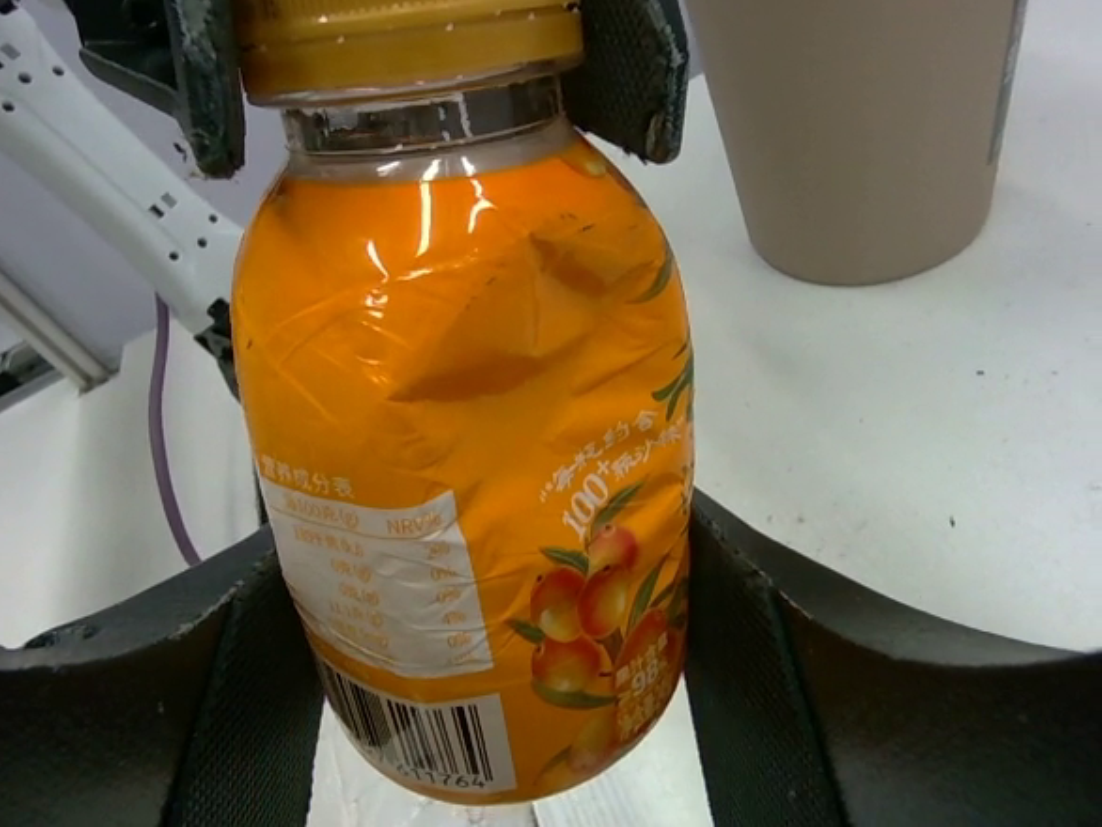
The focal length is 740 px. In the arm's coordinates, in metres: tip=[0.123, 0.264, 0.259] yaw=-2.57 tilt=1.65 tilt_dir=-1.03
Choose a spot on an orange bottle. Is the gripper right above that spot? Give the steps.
Orange bottle: at (465, 352)
Where the gripper would land: (724, 810)
Offset right in the picture ≈ 0.021 m (measured in the arm's xy plane; from this camera angle, the point appears left of the landing spot)
Offset up in the picture ≈ -0.036 m (measured in the arm's xy plane; from this camera angle, the point appears above the landing spot)
Picture right, in the arm's axes = (cos(yaw), sin(yaw)) = (cos(-2.57), sin(-2.57)) = (-0.841, -0.541)
Picture up, in the arm's axes = (-sin(yaw), cos(yaw)) = (0.541, -0.841)
Move = offset right * picture right + offset up * picture up = 0.021 * (-0.841, -0.541) + (-0.036) * (0.541, -0.841) = (-0.037, 0.019) m
Goal = tip + move = (0.123, 0.264) + (-0.037, 0.019) = (0.086, 0.283) m
Length of the move = sqrt((-0.037)^2 + 0.019^2) = 0.042 m
Lined up (within 0.02 m)? 0.042 >= 0.02, so no
